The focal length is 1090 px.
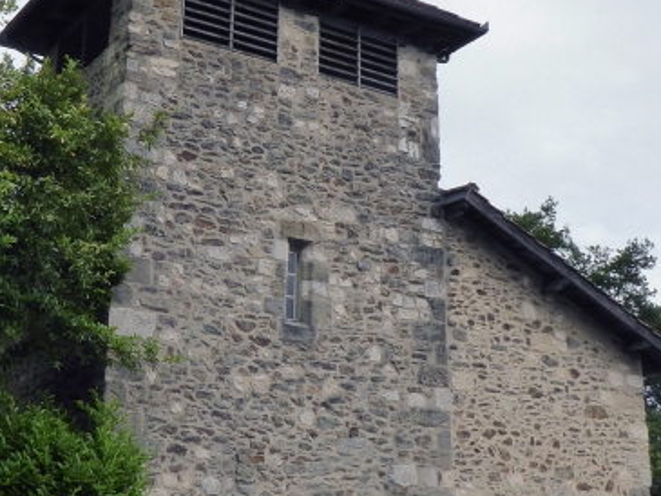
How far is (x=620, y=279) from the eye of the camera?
101 ft

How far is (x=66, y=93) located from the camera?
34.0 feet

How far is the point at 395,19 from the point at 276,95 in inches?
75.6

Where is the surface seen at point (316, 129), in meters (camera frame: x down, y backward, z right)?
(-1.32, -12.27, -0.17)

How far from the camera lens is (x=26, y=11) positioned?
43.1 ft

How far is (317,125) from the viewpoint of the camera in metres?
12.3

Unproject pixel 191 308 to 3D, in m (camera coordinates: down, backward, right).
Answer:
(0.61, -10.82, -1.39)

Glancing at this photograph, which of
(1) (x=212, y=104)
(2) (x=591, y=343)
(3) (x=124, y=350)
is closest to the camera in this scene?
(3) (x=124, y=350)

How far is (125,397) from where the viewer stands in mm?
10133

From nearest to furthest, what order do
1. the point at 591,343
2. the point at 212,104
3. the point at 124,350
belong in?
the point at 124,350
the point at 212,104
the point at 591,343

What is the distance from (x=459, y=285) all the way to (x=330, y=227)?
199 cm

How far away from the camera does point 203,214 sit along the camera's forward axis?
36.8ft

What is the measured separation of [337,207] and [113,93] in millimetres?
2750

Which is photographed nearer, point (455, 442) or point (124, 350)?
point (124, 350)

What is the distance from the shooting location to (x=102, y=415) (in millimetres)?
9625

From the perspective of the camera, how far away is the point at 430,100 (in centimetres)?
1323

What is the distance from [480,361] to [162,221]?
4303mm

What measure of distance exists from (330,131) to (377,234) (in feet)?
4.19

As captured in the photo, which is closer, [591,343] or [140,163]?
[140,163]

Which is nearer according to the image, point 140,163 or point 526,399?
point 140,163

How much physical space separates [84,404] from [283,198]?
3.32m

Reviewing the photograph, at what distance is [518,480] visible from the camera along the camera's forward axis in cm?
1278

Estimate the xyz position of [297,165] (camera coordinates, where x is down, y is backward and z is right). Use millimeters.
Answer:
(-902, -12002, -362)
